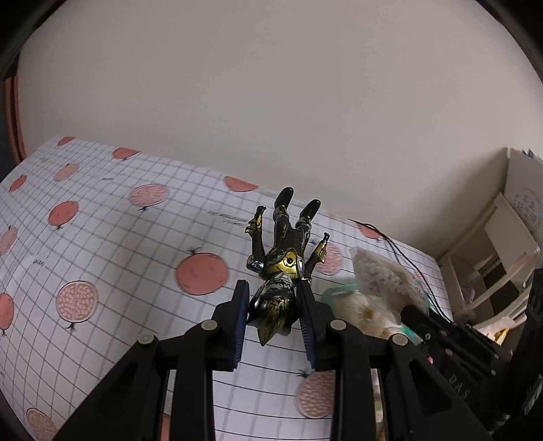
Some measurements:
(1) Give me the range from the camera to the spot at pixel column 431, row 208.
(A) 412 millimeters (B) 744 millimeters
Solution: (A) 412 millimeters
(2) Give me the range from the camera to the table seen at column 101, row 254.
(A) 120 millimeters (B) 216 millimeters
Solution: (B) 216 millimeters
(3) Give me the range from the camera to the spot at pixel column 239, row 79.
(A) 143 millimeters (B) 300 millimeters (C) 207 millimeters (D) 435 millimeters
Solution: (B) 300 millimeters
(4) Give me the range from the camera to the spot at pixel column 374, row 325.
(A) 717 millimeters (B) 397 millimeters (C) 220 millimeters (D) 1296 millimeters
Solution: (C) 220 millimeters
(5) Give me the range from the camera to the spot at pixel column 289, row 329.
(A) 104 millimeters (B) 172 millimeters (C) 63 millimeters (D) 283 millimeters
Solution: (A) 104 millimeters
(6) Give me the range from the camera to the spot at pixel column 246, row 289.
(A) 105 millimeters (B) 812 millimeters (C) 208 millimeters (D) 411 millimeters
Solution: (A) 105 millimeters
